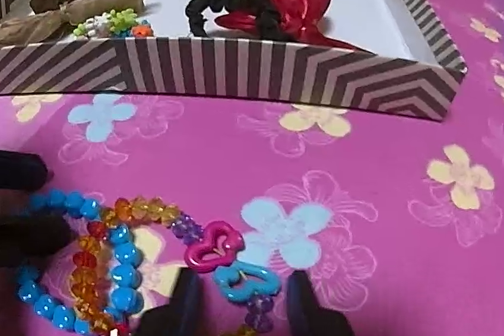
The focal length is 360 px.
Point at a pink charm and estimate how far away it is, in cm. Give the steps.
Location: (219, 243)
Endpoints: (201, 238), (230, 264)
Span in the image = sqrt((230 - 201)^2 + (264 - 238)^2) = 39 px
Actual span ≈ 1.4 cm
Depth = focal length * actual span / span in the image = 360 * 1.4 / 39 = 12.9 cm
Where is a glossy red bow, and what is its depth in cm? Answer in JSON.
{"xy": [302, 2], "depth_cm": 20.8}
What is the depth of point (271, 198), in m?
0.152
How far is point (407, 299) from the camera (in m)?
0.124
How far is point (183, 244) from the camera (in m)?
0.139
